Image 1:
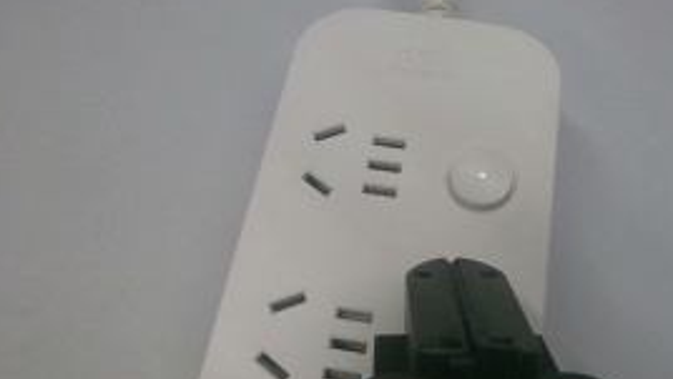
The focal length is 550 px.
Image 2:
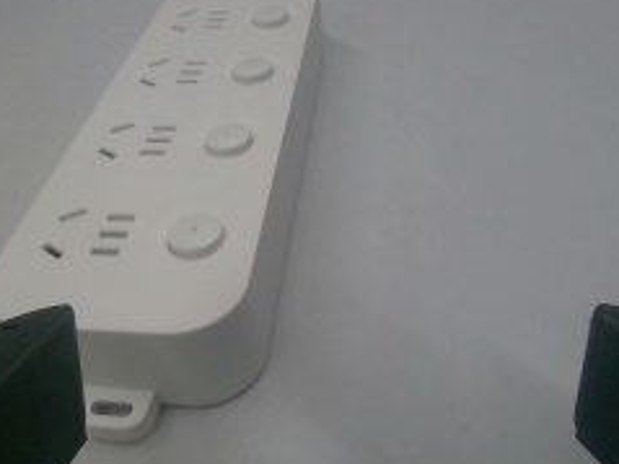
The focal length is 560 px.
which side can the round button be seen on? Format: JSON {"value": "left"}
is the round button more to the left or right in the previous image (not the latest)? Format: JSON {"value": "right"}
